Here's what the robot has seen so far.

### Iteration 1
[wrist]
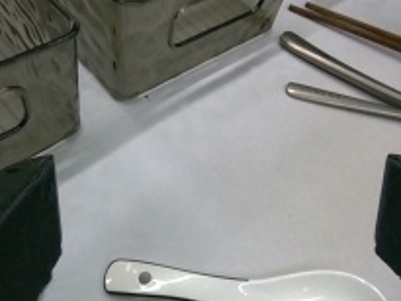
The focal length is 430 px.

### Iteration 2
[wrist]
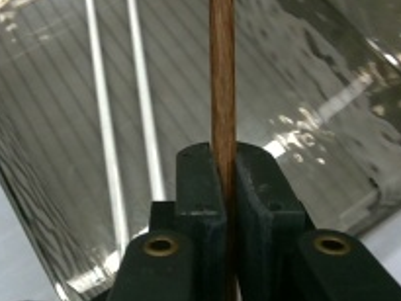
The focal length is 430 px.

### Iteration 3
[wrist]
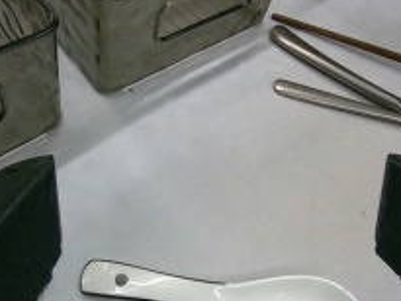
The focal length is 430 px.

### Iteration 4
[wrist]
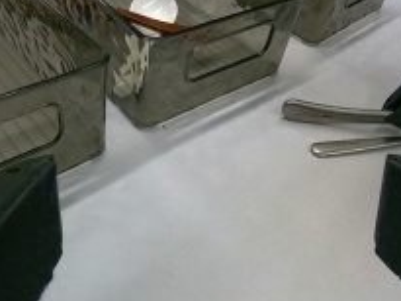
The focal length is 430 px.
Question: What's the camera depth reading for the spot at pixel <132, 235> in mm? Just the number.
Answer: 245

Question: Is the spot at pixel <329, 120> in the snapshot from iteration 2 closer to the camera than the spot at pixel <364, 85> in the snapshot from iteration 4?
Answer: Yes.

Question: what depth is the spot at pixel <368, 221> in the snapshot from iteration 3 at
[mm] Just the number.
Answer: 257

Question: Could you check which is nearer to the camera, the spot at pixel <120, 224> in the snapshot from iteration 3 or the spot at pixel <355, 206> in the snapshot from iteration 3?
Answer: spot at pixel <120, 224> in the snapshot from iteration 3

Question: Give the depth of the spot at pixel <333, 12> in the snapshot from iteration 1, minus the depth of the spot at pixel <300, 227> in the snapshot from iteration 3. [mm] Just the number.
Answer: 116

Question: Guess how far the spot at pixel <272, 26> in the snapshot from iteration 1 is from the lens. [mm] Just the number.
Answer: 344

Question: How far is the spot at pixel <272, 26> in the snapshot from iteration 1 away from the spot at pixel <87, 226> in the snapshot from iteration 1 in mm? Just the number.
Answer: 221

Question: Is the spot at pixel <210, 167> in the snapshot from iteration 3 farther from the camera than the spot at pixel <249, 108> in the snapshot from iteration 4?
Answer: No.

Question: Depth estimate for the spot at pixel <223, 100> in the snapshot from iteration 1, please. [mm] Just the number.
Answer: 288

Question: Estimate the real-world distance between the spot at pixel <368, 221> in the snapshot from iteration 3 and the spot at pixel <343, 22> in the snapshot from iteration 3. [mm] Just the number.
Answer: 180

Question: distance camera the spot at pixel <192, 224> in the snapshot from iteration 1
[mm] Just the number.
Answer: 233

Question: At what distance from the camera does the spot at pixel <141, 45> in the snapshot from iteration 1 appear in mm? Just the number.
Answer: 239

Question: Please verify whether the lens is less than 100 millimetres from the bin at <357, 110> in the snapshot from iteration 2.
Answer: No.

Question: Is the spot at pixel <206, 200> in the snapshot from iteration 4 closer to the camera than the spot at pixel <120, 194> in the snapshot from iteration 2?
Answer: No.

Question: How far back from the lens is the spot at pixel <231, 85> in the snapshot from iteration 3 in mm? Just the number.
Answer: 292

